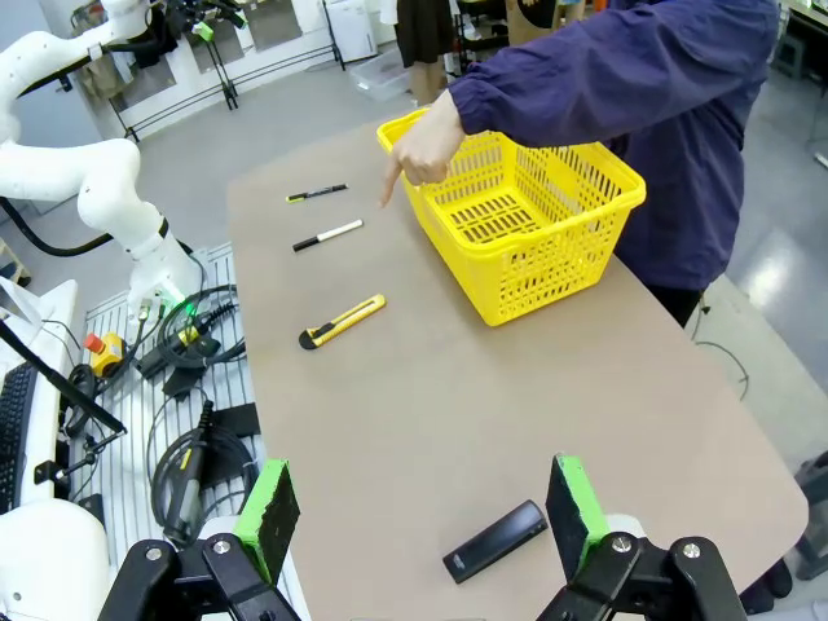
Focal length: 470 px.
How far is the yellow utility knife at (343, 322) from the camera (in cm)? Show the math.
True span ≈ 14.1 cm
Edges: (301, 344), (384, 303)
Apparent span = √((384 − 301)² + (344 − 303)²) = 93 px
Depth = focal length × true span / apparent span = 470 × 14.1 / 93 = 71.3 cm
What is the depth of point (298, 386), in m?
0.651
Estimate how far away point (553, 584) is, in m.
0.433
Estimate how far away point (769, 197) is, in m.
2.013
